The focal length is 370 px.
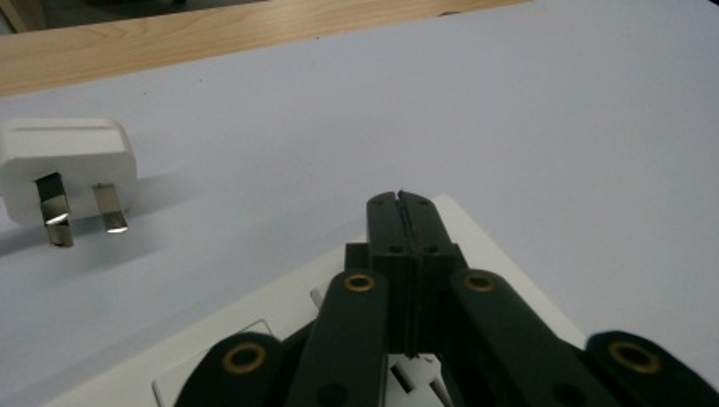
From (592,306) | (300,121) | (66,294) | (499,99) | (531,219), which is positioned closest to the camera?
(66,294)

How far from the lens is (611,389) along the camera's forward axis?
5.0cm

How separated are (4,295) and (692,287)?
258 millimetres

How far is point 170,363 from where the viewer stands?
0.090 metres

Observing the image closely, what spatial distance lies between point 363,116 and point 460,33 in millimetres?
123

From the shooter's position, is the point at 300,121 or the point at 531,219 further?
the point at 300,121

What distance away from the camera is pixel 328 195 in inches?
6.30

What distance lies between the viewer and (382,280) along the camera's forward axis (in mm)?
69

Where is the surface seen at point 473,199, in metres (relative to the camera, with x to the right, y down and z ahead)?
(0.052, -0.002, 0.169)

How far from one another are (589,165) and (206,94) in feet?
0.669

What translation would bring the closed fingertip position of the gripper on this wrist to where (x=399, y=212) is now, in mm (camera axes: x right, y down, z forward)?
(0, -5, -24)

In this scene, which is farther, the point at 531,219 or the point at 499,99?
the point at 499,99

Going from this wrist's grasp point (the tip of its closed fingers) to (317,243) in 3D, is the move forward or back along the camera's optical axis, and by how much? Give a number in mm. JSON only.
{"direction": "forward", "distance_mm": 31}

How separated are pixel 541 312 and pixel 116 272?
142mm

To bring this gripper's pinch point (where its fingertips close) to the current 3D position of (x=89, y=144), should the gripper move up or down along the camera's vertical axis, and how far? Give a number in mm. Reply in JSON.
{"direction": "up", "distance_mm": 26}

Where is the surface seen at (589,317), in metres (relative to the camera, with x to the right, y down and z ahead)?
(0.087, 0.044, 0.139)

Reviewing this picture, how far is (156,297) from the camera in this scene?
0.409 ft

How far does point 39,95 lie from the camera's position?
17.5 centimetres

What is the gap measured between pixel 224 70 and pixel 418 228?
16.9 cm

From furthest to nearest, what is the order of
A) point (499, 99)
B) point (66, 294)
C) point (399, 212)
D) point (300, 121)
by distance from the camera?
point (499, 99) → point (300, 121) → point (66, 294) → point (399, 212)

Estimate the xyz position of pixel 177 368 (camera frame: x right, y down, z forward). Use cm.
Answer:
(-4.5, 4.0, 8.9)

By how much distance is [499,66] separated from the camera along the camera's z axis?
0.240 m

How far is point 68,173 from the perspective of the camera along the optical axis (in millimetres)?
116

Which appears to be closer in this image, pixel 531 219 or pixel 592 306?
pixel 592 306

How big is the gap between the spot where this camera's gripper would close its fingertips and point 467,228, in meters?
0.031

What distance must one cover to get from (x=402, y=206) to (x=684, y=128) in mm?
235

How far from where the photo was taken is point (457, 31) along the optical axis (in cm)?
26.2
